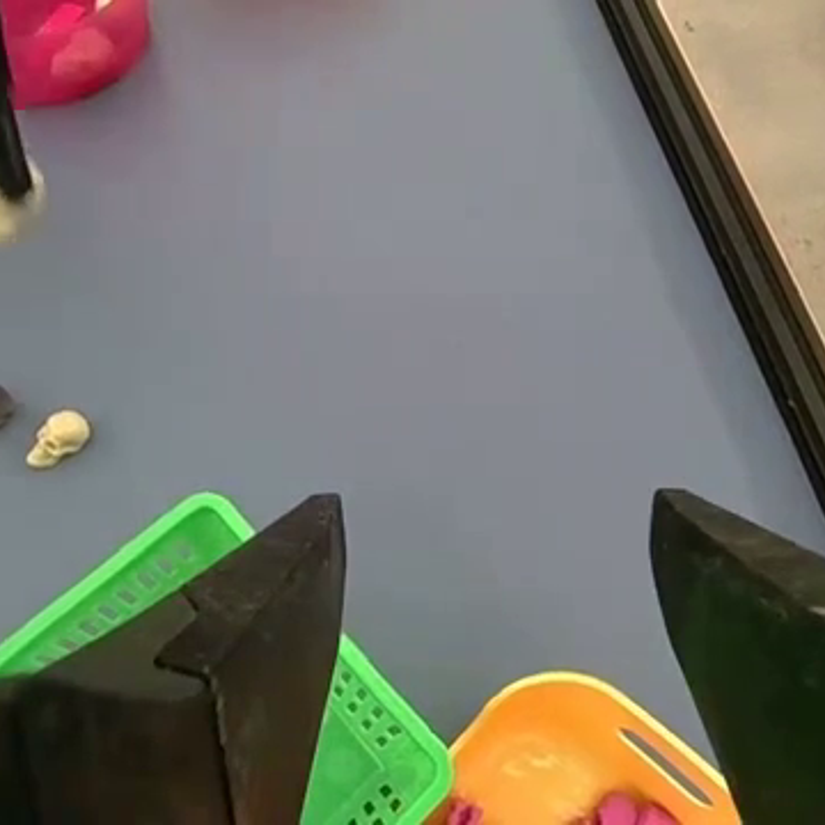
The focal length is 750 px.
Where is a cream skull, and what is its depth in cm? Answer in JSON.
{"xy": [65, 434], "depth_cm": 27.9}
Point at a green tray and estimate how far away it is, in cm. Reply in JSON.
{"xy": [379, 768], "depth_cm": 24.7}
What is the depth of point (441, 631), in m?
0.270
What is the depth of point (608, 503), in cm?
29.4
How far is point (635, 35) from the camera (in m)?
0.392
